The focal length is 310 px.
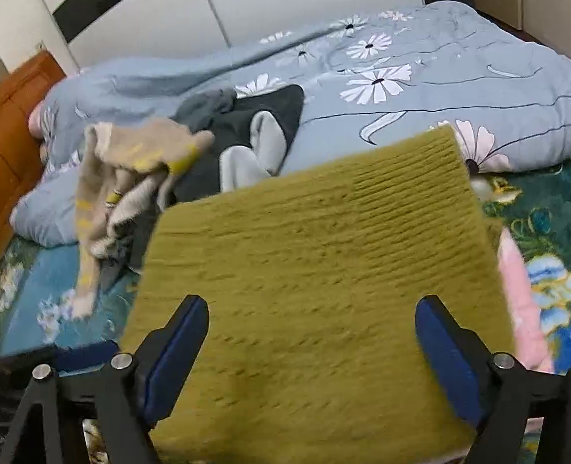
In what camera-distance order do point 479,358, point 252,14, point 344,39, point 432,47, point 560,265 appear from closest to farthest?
point 479,358 → point 560,265 → point 432,47 → point 344,39 → point 252,14

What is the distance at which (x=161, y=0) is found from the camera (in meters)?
1.159

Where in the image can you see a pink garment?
[520,273]

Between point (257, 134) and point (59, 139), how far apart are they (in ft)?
3.349

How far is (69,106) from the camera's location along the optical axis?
893 mm

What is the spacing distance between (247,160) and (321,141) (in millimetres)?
115

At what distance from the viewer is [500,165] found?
322 millimetres

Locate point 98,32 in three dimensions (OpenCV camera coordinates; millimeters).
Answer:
(-1145, -1144, 1259)

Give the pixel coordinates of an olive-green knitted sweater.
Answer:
(321, 264)

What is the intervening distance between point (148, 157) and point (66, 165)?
0.748 metres

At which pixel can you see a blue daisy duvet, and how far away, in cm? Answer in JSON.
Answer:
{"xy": [436, 85], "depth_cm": 43.0}

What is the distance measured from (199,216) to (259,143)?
0.214 metres

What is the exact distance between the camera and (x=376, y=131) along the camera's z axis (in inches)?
16.17

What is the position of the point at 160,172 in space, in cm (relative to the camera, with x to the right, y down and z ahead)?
(-20.7, -9.5, 46.4)

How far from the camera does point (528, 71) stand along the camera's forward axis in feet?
1.140

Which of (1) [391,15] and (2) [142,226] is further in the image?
(1) [391,15]

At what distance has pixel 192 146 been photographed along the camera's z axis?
434 mm

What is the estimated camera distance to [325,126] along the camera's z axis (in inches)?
18.14

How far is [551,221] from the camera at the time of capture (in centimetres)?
27.4

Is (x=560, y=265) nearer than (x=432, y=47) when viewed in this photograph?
Yes
